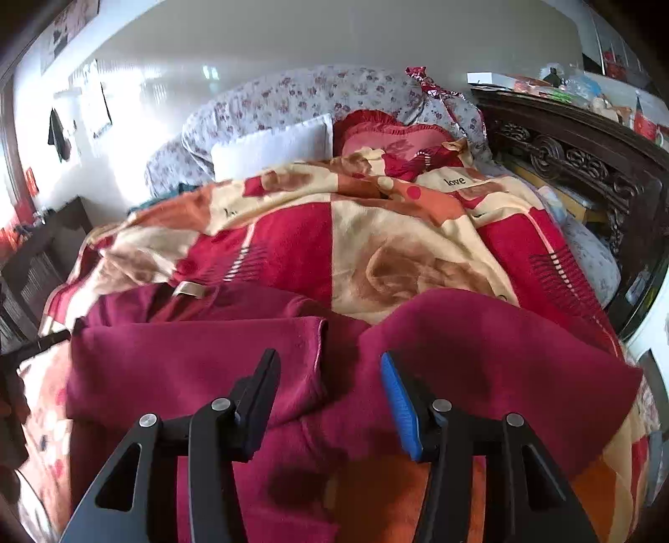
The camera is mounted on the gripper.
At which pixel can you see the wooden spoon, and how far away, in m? No wooden spoon in view, so I can't say.
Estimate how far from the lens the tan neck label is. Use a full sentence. The estimated depth of the tan neck label from the camera is 0.267 metres.
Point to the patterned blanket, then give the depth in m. (376, 251), 0.320 metres
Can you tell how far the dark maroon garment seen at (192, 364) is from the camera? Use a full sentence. The estimated depth of the dark maroon garment seen at (192, 364) from the camera is 0.179 metres.
